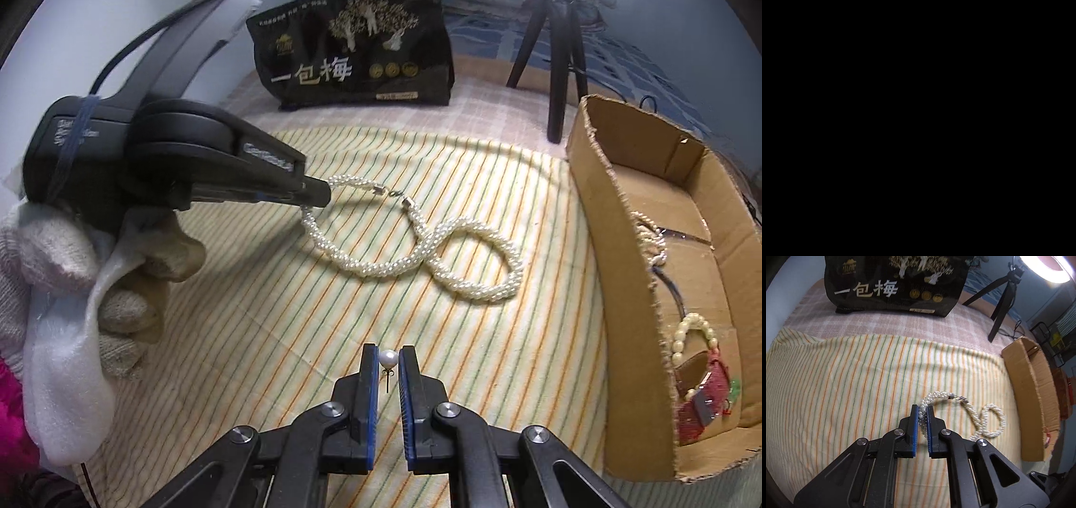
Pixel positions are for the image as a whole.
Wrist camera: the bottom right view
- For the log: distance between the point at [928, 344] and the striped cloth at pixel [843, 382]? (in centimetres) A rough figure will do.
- about 13 centimetres
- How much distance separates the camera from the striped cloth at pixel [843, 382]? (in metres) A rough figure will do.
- about 0.13 metres
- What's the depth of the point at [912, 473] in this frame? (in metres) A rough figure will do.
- about 0.11 metres
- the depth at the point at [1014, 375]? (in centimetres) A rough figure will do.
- about 18 centimetres
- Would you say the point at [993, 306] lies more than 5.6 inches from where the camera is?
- yes
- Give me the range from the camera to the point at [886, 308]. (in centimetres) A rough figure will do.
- about 18 centimetres
